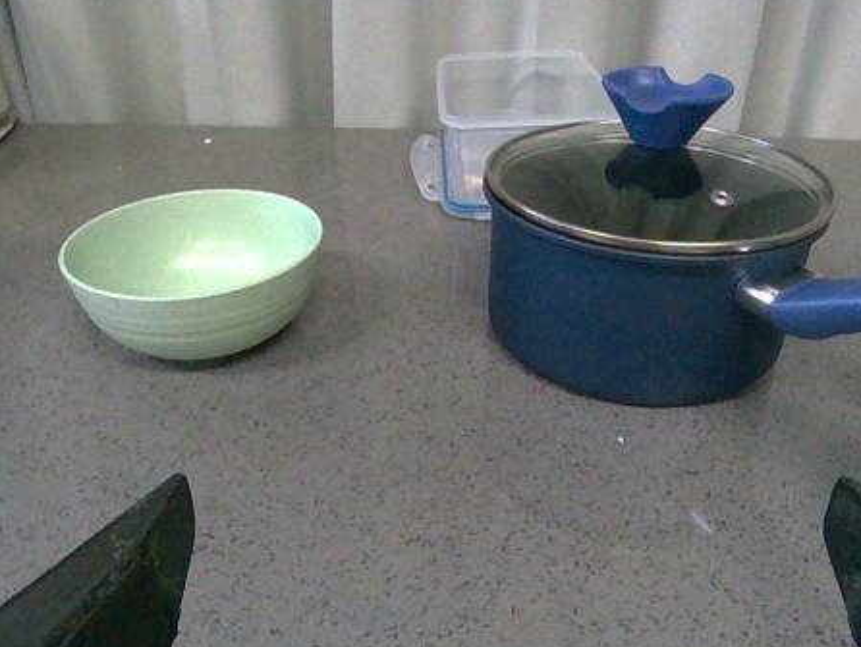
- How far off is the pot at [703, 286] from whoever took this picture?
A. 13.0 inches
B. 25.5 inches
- A
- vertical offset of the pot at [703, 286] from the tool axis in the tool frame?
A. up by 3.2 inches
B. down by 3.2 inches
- B
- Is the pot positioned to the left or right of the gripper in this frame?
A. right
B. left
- A
